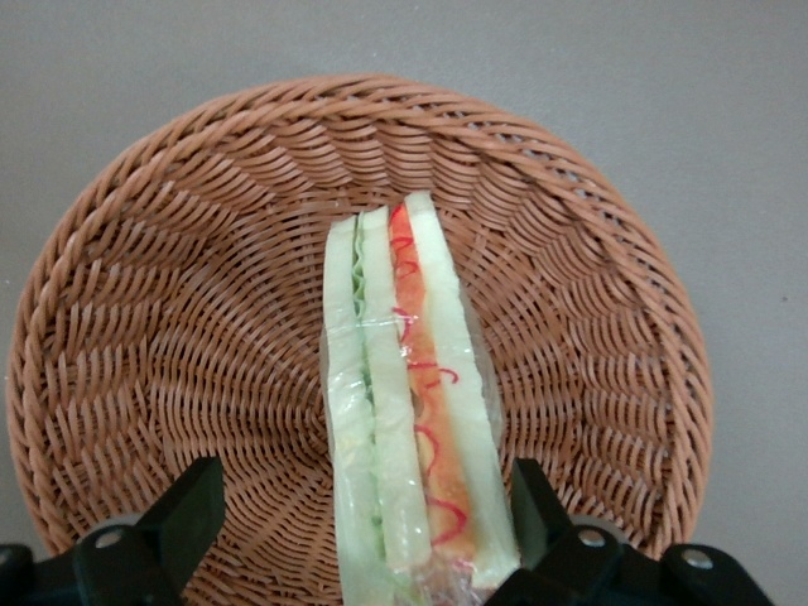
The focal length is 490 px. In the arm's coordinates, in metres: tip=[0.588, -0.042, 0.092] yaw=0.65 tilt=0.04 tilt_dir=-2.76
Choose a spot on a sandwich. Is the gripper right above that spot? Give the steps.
Sandwich: pixel (407, 417)
Spot straight below the gripper: (371, 466)
Offset right in the picture ≈ 0.013 m
Offset up in the picture ≈ 0.022 m
Picture right, in the arm's axes = (cos(yaw), sin(yaw)) = (cos(0.65), sin(0.65)) = (0.796, 0.605)
Picture up, in the arm's axes = (-sin(yaw), cos(yaw)) = (-0.605, 0.796)
Move = offset right × picture right + offset up × picture up = 0.013 × (0.796, 0.605) + 0.022 × (-0.605, 0.796) = (-0.003, 0.025) m
Goal = tip + move = (0.588, -0.042) + (-0.003, 0.025) = (0.585, -0.017) m
Length of the move = √((-0.003)² + 0.025²) = 0.025 m
Lined up (within 0.02 m)? 0.025 ≥ 0.02, so no
